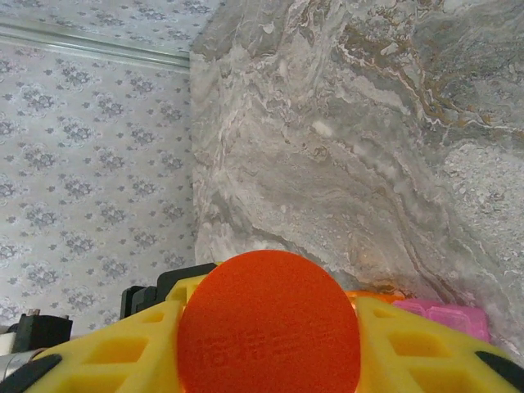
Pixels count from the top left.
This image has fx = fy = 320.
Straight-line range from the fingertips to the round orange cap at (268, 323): 0.019m.
